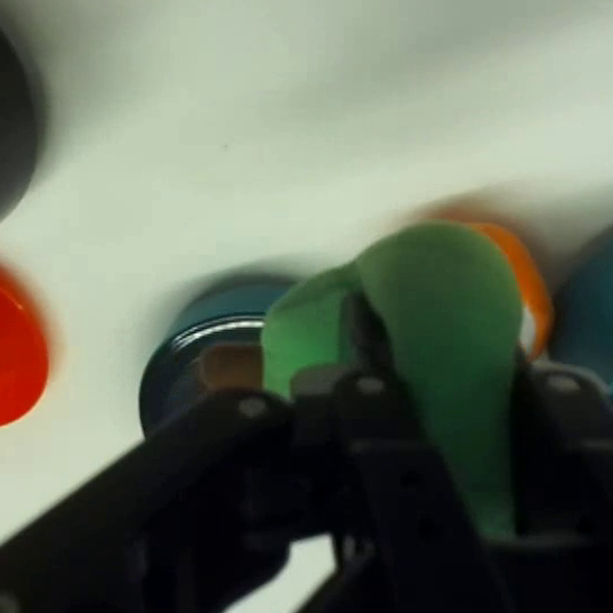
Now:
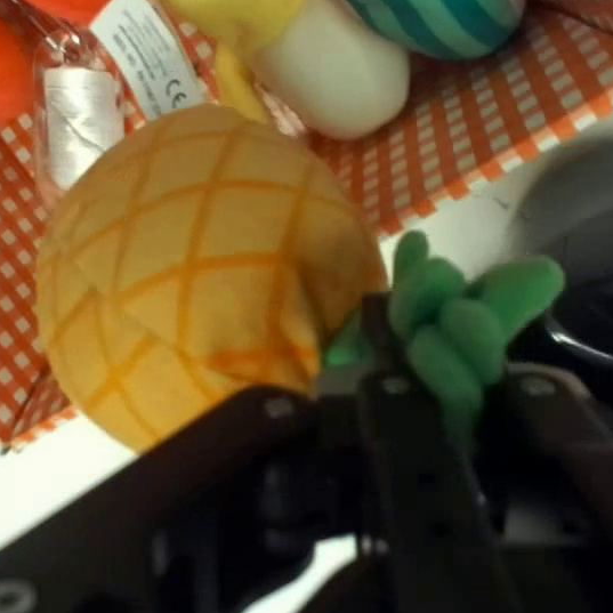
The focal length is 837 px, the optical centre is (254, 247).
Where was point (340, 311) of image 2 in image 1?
moved
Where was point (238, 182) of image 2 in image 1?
out of view
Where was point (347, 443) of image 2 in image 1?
on the gripper
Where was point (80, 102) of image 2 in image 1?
out of view
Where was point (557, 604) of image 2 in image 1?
on the gripper
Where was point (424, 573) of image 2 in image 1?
on the gripper
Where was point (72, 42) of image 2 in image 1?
out of view
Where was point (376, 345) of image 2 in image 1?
on the gripper
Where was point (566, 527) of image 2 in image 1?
on the gripper
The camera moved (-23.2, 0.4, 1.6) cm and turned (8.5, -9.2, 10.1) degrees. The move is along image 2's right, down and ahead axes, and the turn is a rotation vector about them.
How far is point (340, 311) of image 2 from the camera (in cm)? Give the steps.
Same point in image 1: it moved, so can't triangulate
Estimated depth ≈ 16.9 cm
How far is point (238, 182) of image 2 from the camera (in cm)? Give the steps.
Same point in image 1: out of view, so can't triangulate
Estimated depth ≈ 17.7 cm
